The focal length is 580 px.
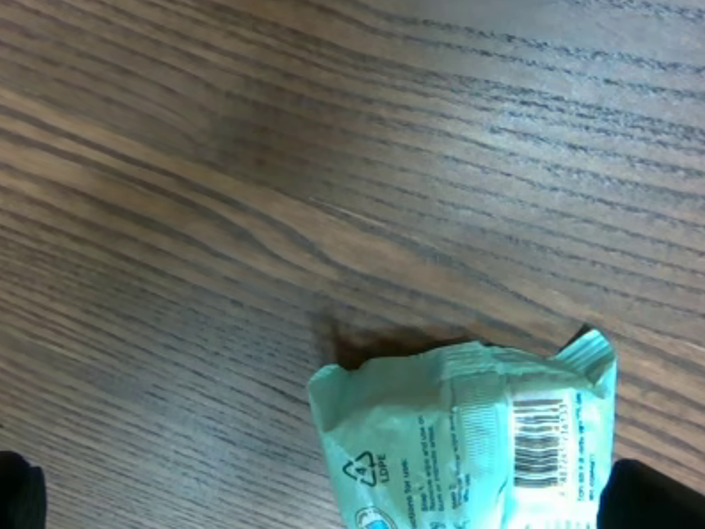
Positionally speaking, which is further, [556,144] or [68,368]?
[68,368]

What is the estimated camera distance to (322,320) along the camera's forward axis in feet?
0.55

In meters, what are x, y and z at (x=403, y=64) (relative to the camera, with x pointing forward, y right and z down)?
(0.150, 0.013, -0.051)

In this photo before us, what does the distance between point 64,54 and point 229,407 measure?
11.2cm

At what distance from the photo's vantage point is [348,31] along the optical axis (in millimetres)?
148

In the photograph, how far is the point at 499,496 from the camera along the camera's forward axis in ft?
0.50

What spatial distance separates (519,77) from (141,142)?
0.334 feet

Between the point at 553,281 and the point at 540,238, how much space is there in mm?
13

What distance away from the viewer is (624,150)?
0.15 metres

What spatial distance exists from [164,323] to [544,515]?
11.9cm

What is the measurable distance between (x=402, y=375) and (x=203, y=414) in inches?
2.52

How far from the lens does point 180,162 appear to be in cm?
15.8

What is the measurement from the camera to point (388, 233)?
16.1 cm

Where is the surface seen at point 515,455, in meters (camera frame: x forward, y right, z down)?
(0.154, 0.043, 0.051)

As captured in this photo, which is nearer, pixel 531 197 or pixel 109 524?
pixel 531 197

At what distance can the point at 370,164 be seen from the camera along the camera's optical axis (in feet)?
0.51

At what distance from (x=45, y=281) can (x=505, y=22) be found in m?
0.15

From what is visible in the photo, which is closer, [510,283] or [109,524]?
[510,283]

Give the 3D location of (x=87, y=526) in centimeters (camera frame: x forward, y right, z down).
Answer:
(19.0, -9.2, 9.1)

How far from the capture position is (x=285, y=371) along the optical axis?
17.2cm

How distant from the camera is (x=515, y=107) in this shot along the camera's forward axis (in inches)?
5.97
